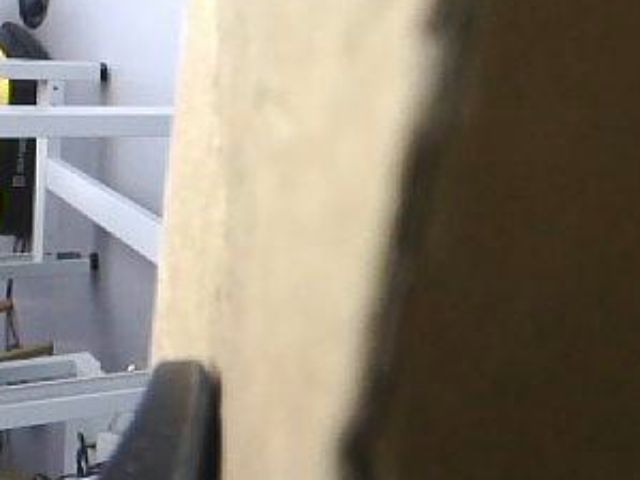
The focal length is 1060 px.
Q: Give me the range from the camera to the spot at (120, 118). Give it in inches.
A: 73.5 inches
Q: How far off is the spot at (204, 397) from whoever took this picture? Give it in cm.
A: 10.6 centimeters
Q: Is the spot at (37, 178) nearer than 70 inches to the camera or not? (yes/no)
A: no
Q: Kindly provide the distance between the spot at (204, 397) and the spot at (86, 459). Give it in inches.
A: 88.3 inches
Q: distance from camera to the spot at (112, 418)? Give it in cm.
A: 217.9 centimeters
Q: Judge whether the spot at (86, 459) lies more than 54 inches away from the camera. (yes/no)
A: yes
